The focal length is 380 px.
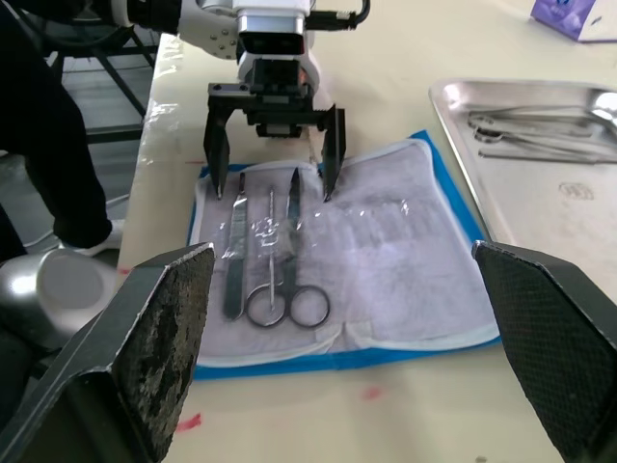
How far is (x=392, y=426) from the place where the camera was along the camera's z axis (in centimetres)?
16.8

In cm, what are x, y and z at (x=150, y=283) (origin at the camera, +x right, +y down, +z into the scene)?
(-2.8, 1.0, 6.7)

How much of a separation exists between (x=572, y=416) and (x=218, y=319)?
0.160m

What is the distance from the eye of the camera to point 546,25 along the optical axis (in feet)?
1.931

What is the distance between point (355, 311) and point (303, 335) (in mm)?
31

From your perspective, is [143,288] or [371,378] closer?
[143,288]

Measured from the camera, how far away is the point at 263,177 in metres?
0.272

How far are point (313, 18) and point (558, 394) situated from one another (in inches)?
9.77

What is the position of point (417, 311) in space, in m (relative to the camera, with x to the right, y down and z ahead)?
(0.059, 0.044, 0.200)

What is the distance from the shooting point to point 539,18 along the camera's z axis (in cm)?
59.9

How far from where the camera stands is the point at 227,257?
0.222m

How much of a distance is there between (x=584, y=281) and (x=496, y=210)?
0.216m

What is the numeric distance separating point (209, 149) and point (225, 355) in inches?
5.62

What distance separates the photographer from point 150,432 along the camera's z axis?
6.3cm

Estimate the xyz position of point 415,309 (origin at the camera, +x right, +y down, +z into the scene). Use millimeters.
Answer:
(58, 43, 201)

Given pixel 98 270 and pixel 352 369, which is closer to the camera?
pixel 352 369

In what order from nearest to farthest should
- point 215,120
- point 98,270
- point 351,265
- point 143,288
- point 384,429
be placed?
point 143,288, point 384,429, point 351,265, point 215,120, point 98,270

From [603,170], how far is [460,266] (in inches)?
8.06

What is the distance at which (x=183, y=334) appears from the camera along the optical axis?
2.98 inches

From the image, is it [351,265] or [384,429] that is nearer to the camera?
[384,429]

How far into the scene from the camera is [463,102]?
1.212 ft

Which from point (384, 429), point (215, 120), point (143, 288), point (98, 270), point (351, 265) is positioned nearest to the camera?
point (143, 288)

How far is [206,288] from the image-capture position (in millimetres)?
95
